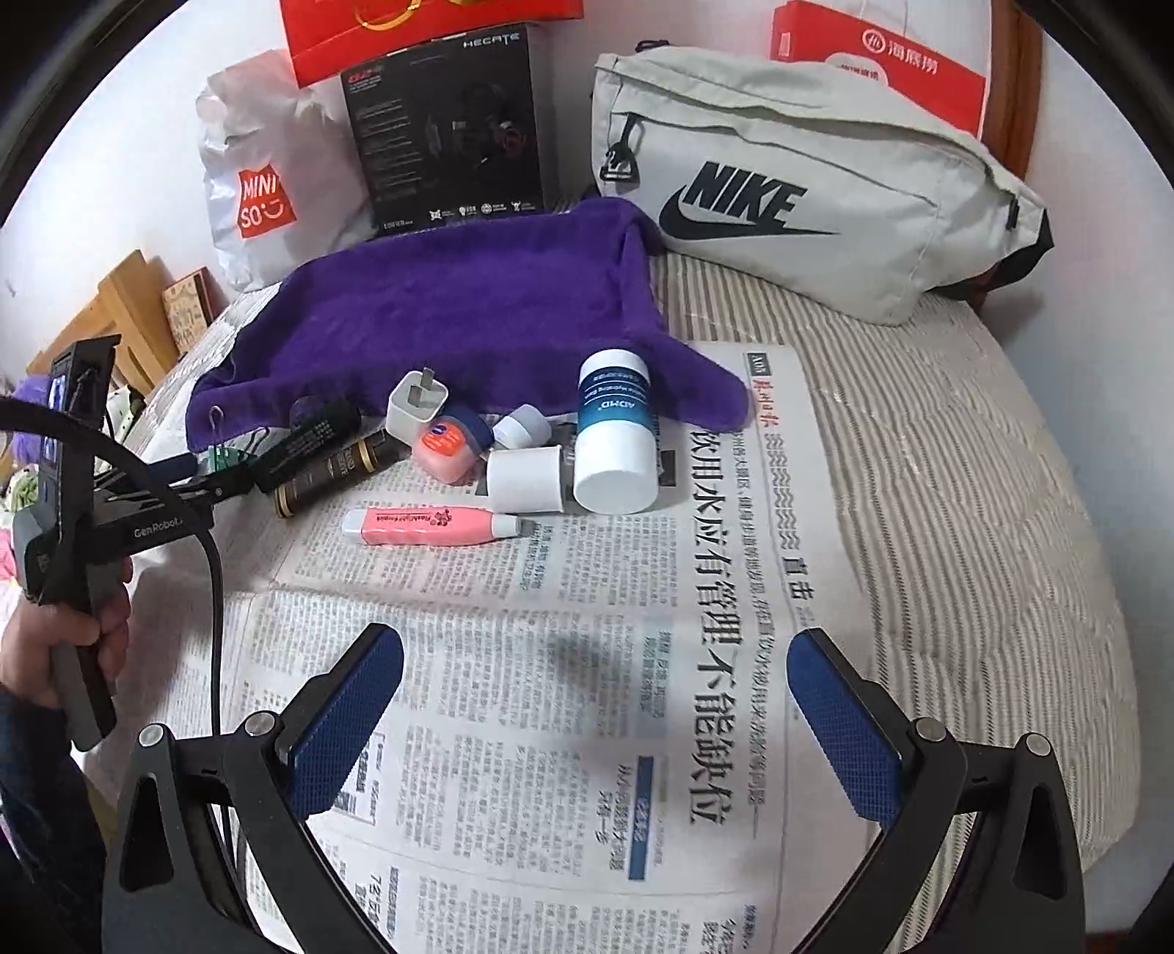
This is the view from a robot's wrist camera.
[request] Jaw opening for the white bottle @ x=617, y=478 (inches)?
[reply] Best guess: 1.3 in.
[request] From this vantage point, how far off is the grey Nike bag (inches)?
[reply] About 9.3 in.
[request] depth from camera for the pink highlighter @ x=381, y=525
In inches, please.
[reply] Its depth is about 7.6 in.
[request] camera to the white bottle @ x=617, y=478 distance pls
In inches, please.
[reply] It's roughly 7.1 in from the lens.
